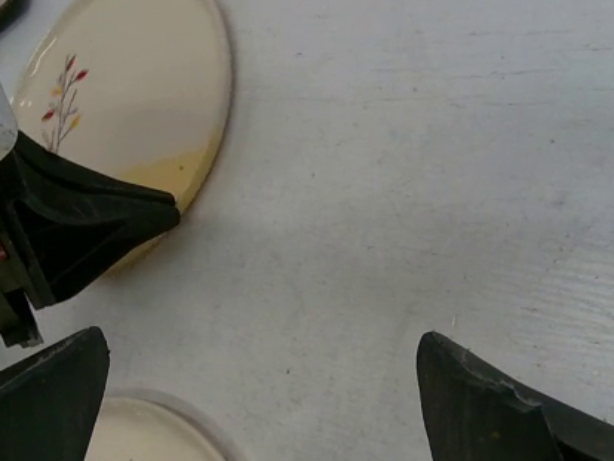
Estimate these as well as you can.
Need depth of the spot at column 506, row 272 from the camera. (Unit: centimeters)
23
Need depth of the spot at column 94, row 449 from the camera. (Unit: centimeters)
31
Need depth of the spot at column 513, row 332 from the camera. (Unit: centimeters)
23
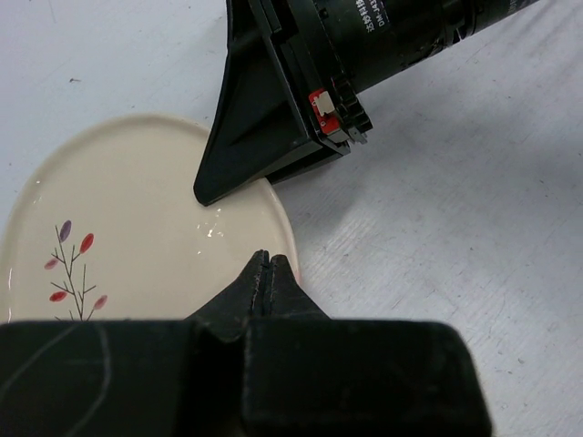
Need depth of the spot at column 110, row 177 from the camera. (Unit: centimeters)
21
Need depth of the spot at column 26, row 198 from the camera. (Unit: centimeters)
22
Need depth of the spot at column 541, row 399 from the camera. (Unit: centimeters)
21
